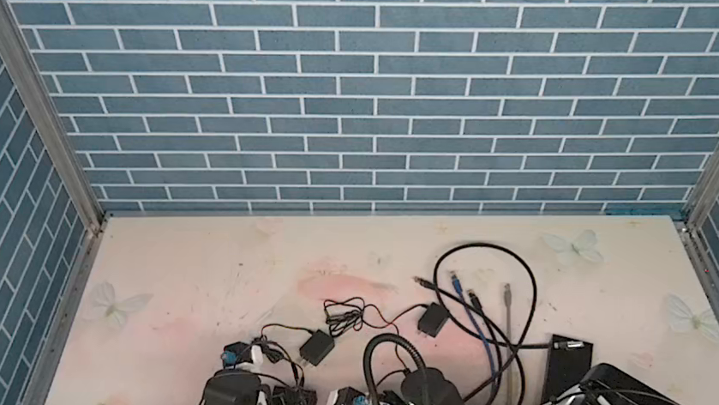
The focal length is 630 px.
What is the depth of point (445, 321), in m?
1.08
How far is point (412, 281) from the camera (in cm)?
114.1
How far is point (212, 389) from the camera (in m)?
0.72
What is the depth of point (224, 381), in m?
0.74
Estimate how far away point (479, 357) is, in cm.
103.6
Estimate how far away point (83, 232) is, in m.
1.27
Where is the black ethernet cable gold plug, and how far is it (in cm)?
(436, 288), 111.6 cm
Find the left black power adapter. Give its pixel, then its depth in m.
(320, 346), 1.030 m
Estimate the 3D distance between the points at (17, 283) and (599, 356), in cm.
95.6
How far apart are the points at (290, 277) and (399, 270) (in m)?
0.20
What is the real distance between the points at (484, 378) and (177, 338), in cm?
51.2
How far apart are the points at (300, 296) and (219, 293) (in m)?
0.14
